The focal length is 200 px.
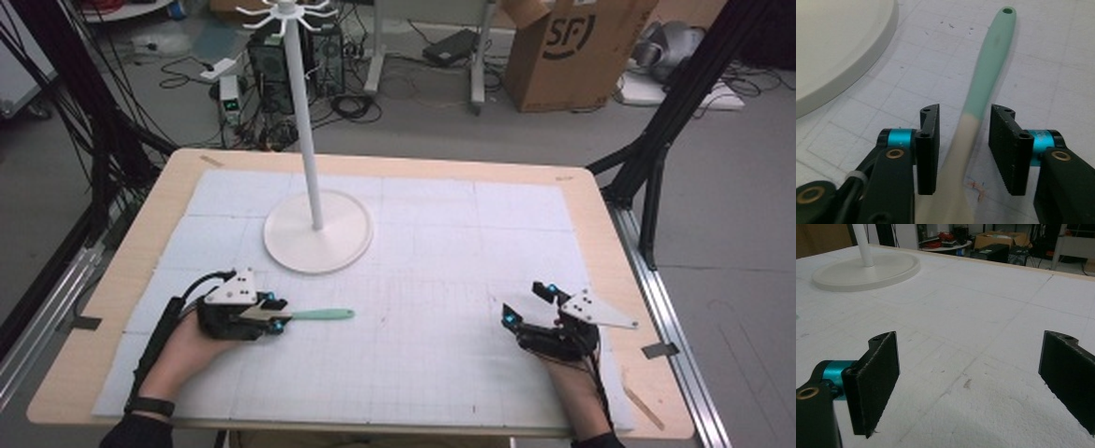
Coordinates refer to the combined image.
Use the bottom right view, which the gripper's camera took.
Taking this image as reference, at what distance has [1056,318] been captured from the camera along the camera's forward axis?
238 mm

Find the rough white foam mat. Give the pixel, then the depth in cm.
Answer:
(1012, 294), 30.0 cm

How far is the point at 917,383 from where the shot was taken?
0.556 ft

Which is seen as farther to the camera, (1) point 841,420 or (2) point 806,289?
(2) point 806,289

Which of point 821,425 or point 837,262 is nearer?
point 821,425

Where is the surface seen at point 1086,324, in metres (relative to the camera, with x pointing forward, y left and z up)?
(0.227, -0.159, 0.013)

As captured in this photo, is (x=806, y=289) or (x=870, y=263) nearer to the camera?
(x=806, y=289)

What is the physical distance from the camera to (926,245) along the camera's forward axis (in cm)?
201.2

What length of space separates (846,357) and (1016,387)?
161mm

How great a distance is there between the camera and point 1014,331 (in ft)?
0.727

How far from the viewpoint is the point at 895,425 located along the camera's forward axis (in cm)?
13.9

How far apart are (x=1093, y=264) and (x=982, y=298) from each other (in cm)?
247.3

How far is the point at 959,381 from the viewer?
168mm

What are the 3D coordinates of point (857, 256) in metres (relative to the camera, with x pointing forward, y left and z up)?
(0.541, 0.235, 0.213)

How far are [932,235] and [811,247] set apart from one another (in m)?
1.180

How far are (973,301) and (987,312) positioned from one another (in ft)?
0.115

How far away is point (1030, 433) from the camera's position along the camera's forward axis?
12.9cm

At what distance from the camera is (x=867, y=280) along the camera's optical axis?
1.143ft
